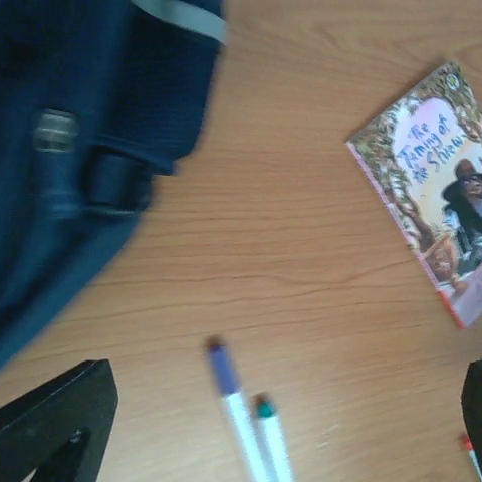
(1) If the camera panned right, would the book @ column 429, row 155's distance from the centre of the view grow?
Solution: No.
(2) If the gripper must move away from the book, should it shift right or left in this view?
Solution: Left.
